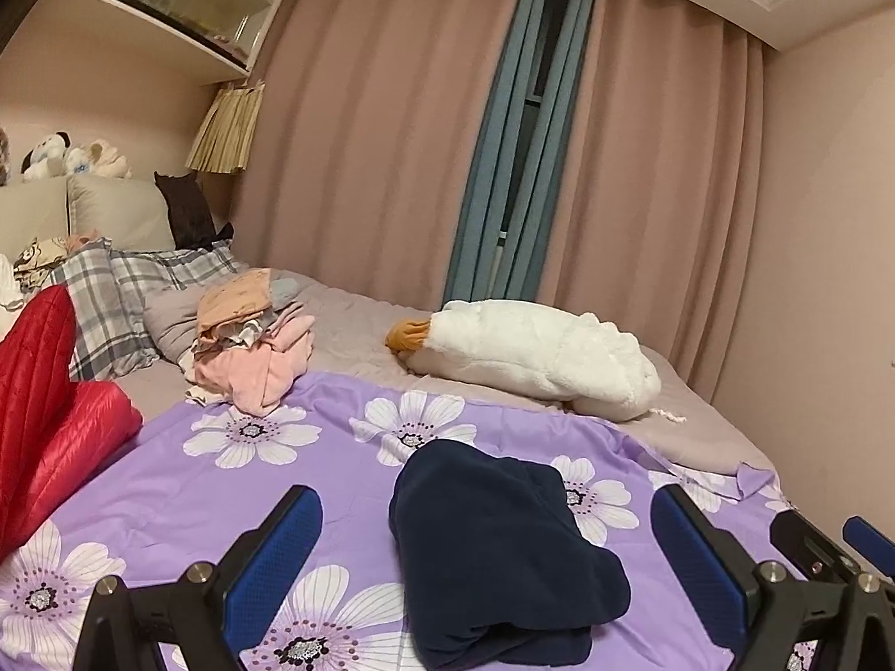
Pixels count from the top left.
What's the spatial distance between the dark navy fleece garment near x=505, y=579 and the purple flowered sheet near x=337, y=669? No need to be exact.
=> 179 millimeters
I want to know how far the purple flowered sheet near x=337, y=669 is from the camera. No need to be exact.
=> 258 millimeters
Before I go further, how long is the long white plush toy near x=526, y=348? No need to be exact.
=> 567 millimeters
